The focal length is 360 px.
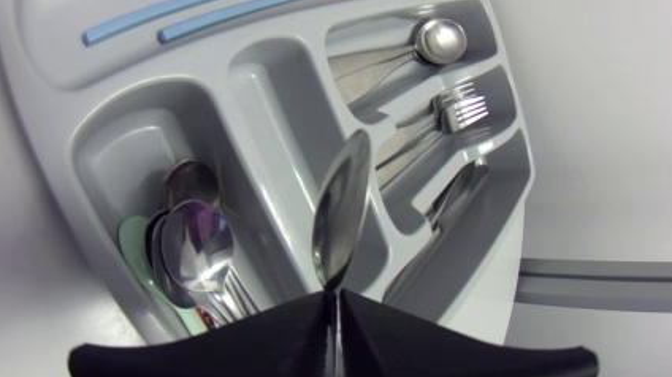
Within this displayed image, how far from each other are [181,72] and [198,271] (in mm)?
72

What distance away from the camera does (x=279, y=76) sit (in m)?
0.17

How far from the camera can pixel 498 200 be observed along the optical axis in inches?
12.42

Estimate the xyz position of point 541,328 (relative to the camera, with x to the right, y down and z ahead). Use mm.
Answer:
(545, 367, 793)

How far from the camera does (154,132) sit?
0.469 feet

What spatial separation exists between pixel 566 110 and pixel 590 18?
17.1 cm

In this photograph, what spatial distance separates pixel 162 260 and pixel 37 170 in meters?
0.07

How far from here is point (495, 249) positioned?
26.6 cm

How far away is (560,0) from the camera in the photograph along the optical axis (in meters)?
0.42

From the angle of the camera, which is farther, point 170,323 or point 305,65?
point 305,65

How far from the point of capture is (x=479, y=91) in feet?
1.07

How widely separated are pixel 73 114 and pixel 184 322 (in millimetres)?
94

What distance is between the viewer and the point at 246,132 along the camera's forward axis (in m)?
0.14

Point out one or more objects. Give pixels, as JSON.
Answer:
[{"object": "spoon", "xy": [341, 208]}, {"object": "drawer organizer", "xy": [27, 32]}]

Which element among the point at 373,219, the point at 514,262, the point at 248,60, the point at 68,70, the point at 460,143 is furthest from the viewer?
the point at 514,262

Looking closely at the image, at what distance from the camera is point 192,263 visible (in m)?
0.12

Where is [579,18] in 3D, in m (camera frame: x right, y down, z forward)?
(0.373, -0.268, 0.418)

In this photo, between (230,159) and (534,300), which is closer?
(230,159)
